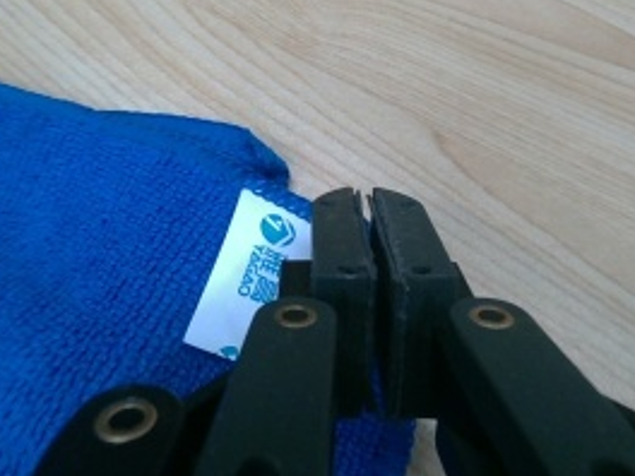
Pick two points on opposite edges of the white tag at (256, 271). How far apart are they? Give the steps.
True span ≈ 2.8 cm
Endpoints: (223, 355), (281, 210)
Span in pixels = √((281 - 223)² + (355 - 210)²) = 156 px
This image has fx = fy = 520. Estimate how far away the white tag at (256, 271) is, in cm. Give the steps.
Depth = focal length · true span / span in pixels = 520 · 2.8 / 156 = 9.3 cm
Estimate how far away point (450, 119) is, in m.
0.130
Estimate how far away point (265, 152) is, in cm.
12.7
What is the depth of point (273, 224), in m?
0.097
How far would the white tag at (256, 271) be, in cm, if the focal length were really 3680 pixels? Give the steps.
Depth = focal length · true span / span in pixels = 3680 · 2.8 / 156 = 66.1 cm
